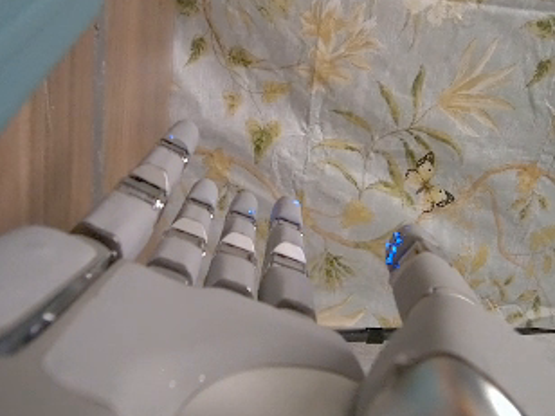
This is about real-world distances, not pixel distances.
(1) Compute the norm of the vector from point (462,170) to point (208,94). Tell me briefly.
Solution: Straight-line distance, point (462,170) to point (208,94): 36.0 centimetres.
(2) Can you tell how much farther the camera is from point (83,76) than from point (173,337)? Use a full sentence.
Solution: The distance from the camera to point (83,76) minus the distance to point (173,337) comes out to 14.5 centimetres.
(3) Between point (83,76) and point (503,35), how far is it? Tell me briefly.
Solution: distance from point (503,35) to point (83,76) is roughly 49.8 centimetres
